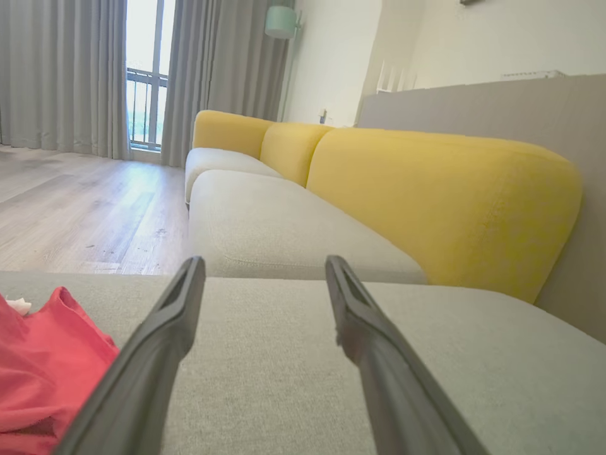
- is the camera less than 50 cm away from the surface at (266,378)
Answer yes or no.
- Yes.
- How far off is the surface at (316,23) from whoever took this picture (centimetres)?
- Roughly 269.1 cm.
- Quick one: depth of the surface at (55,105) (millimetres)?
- Roughly 2819 mm.
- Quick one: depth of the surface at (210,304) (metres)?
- Roughly 0.358 m.
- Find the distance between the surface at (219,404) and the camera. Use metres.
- Roughly 0.227 m.
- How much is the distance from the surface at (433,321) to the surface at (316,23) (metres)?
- Roughly 2.919 m.
